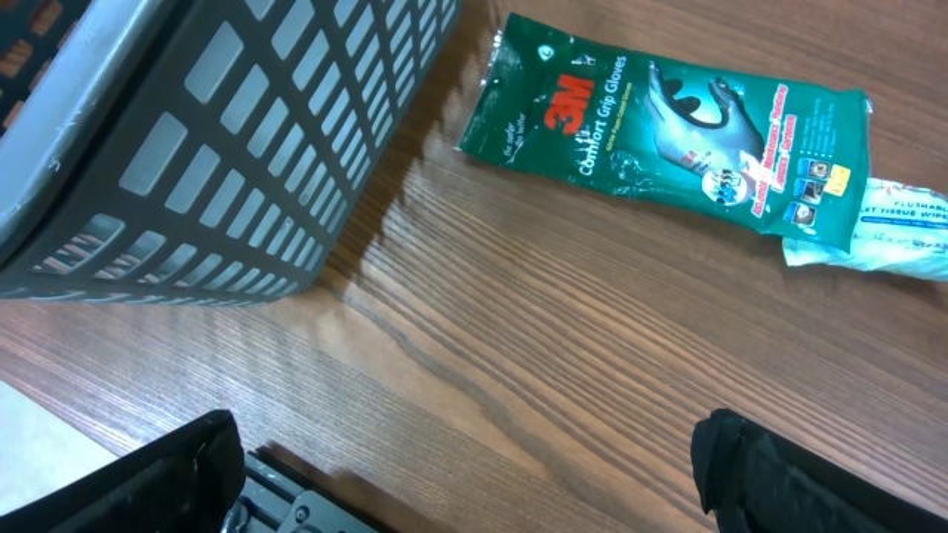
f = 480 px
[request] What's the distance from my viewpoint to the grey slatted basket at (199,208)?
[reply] approx. 18.8 cm
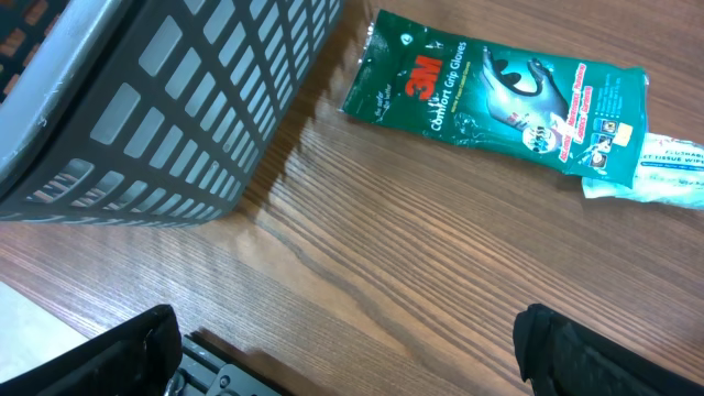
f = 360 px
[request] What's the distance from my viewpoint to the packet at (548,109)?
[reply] approx. 37.0 cm
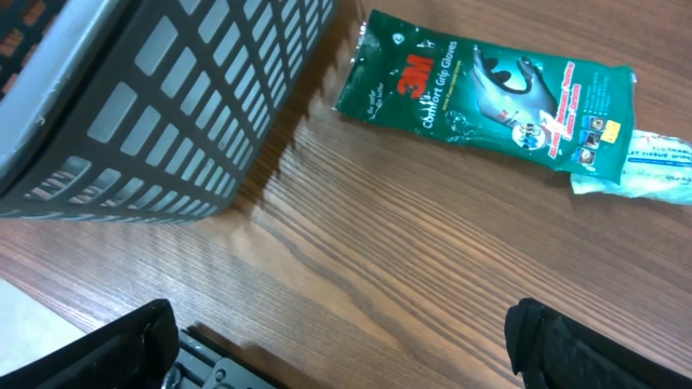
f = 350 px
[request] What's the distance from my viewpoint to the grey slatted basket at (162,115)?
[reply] approx. 18.7 cm
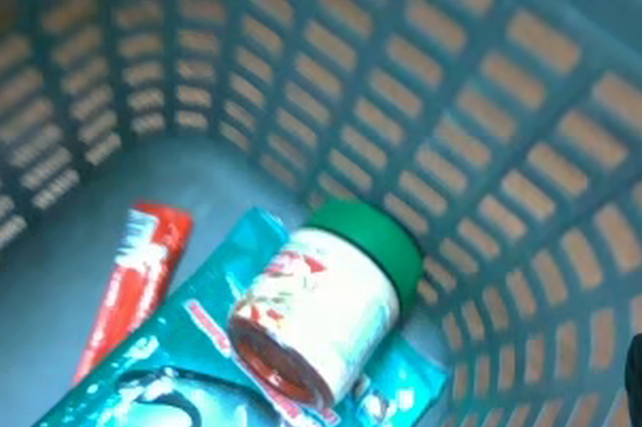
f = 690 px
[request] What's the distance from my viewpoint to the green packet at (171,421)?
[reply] approx. 32.5 cm
